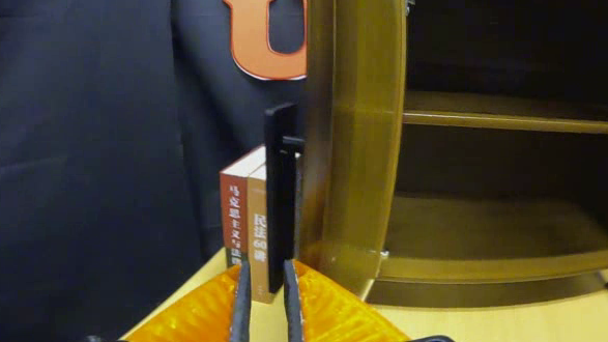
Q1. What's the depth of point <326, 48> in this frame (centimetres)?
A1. 13.1 centimetres.

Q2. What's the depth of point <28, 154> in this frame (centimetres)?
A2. 45.4 centimetres.

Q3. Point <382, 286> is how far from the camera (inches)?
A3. 18.1 inches.

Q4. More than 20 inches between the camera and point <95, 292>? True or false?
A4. True.

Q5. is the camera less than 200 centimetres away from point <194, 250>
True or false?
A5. True.

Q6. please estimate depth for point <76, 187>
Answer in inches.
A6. 22.0 inches.

